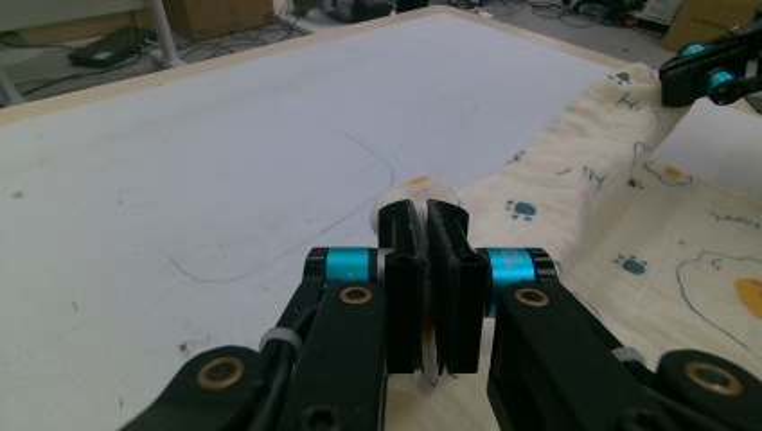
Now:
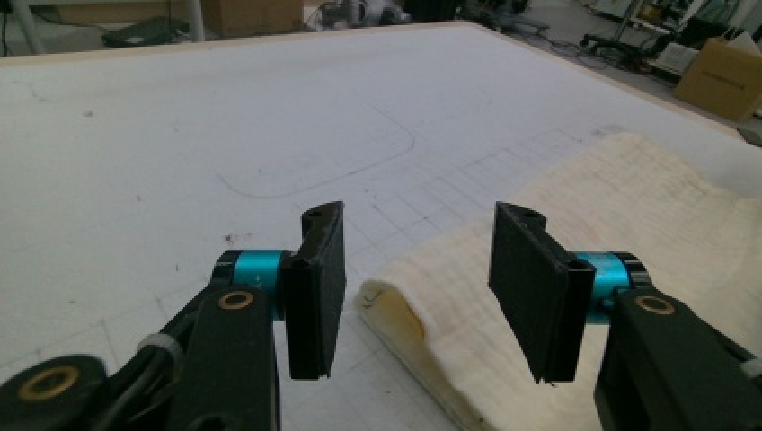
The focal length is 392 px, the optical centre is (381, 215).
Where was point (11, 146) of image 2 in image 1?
out of view
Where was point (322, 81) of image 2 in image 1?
[286, 109]
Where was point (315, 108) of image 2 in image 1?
[280, 147]
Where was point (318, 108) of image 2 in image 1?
[284, 146]
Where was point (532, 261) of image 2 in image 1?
on the gripper
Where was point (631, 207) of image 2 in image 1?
[646, 224]
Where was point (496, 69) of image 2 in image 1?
[478, 63]
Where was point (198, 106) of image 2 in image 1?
[146, 165]
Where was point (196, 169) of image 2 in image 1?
[144, 253]
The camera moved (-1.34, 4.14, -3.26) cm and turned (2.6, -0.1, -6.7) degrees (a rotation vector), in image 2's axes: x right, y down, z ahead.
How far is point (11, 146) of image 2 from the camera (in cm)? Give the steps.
Match in image 1: out of view, so can't triangulate
Depth by eye ≈ 22.1 cm
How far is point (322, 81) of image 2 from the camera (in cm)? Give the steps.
Match in image 1: (286, 109)
Lens distortion: small
With the camera's turn undone = (286, 109) rotated by (-2.6, 0.1, 6.7) degrees = (300, 118)
Parallax in y = 118 − 81 = 37 px
Pixels from centre = 118 − 215 = -97 px
Depth = (focal length × move down − pixels from centre × move ahead) / parallax = (392 × 4.14 − (-97) × (-3.26)) / 37 = (1622.88 − 316.22) / 37 = 1306.66 / 37 = 35.3 cm
